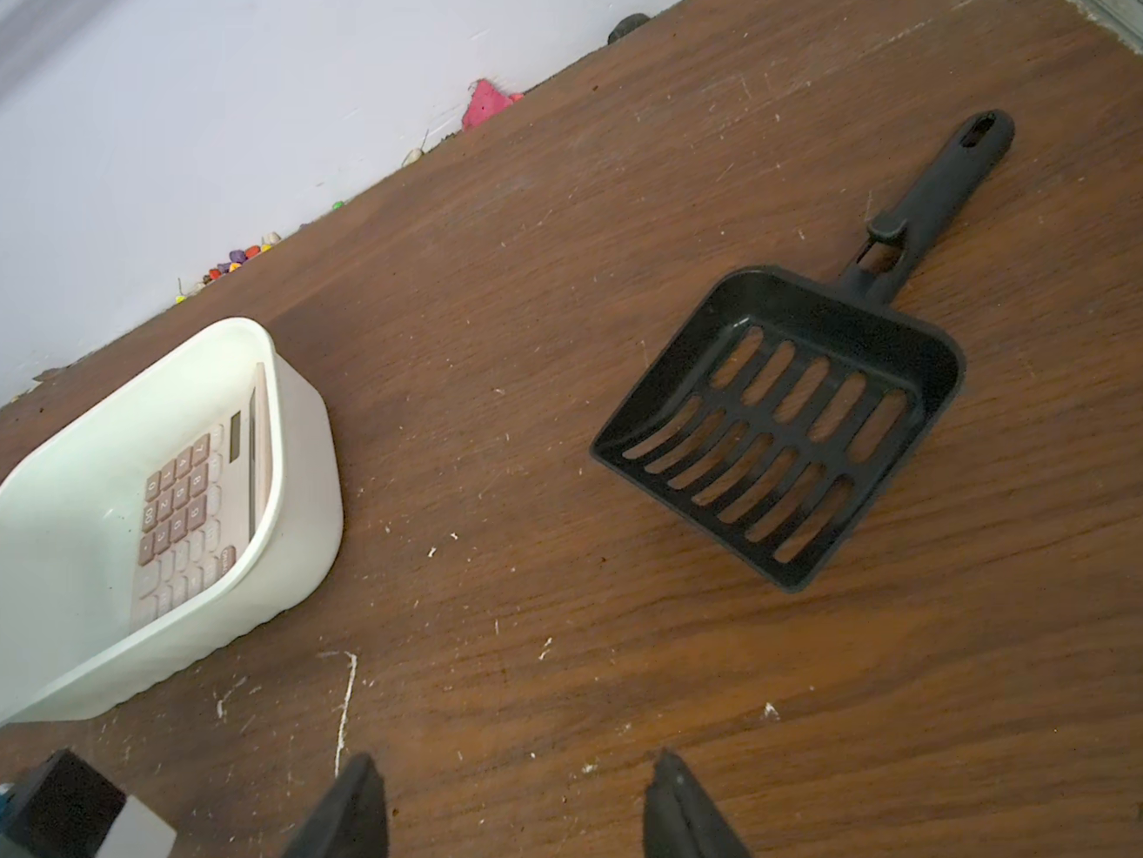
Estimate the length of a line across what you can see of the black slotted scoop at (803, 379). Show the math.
Physical size ~ 21.9 cm
Edges: (693, 522), (1008, 116)
Size in pixels = sqrt((1008 - 693)**2 + (522 - 116)**2) = 514 px
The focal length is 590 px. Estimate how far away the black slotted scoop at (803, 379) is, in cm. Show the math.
Depth = focal length * physical size / size in pixels = 590 * 21.9 / 514 = 25.1 cm
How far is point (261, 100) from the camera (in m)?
0.424
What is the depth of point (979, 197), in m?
0.257
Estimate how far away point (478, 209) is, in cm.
39.6
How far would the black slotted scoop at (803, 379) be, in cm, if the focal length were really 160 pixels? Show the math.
Depth = focal length * physical size / size in pixels = 160 * 21.9 / 514 = 6.8 cm
